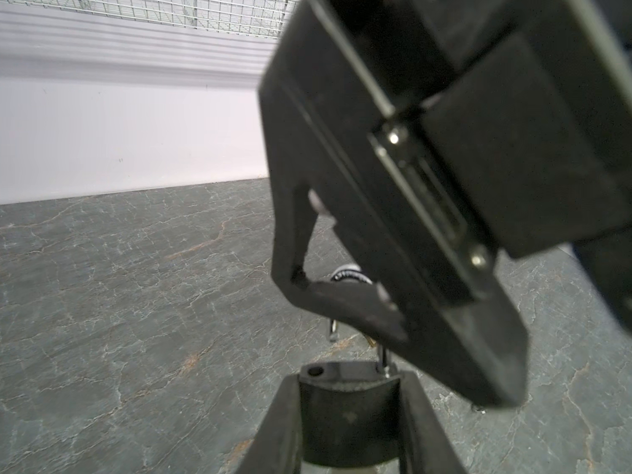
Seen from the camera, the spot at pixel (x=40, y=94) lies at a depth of 467 mm.
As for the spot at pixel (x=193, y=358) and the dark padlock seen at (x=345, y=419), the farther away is the spot at pixel (x=193, y=358).
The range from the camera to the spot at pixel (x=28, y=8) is 420 mm.
